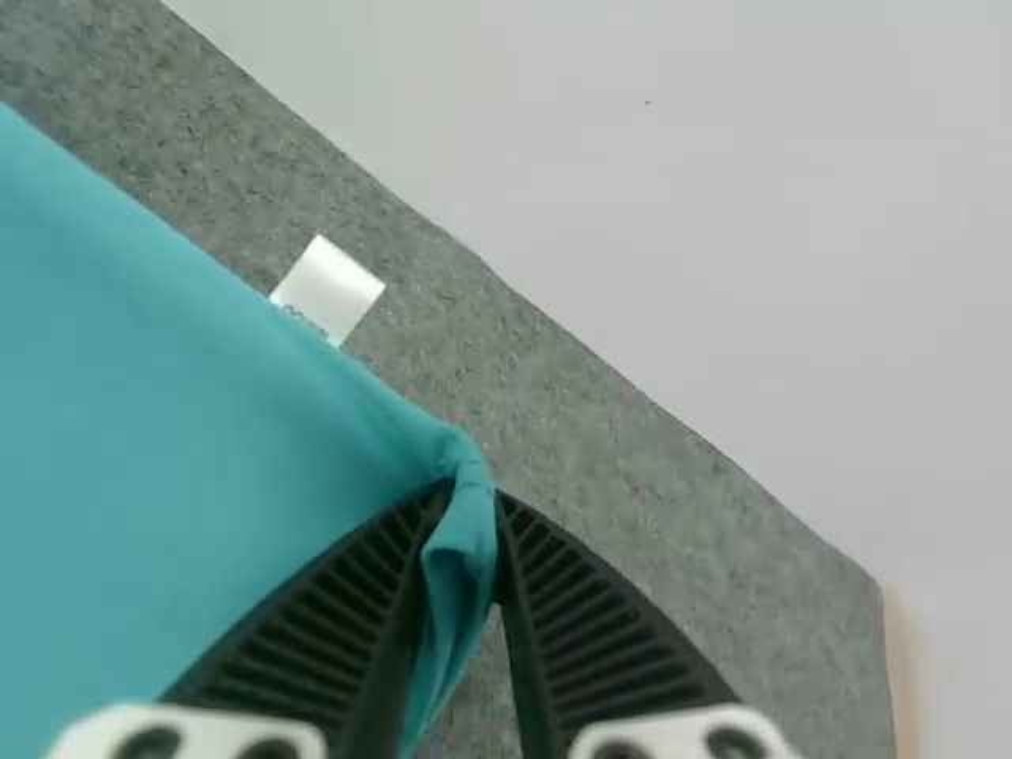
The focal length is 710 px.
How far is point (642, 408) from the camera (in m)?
0.432
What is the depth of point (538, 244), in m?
0.398
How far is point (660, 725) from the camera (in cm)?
7.3
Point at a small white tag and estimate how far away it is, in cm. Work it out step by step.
Pixel: (328, 288)
Endpoints: (294, 266), (362, 318)
Size in pixels = √((362 − 294)² + (318 − 266)²) = 86 px
Physical size ≈ 3.7 cm
Distance from the camera = focal length × physical size / size in pixels = 710 × 3.7 / 86 = 30.5 cm
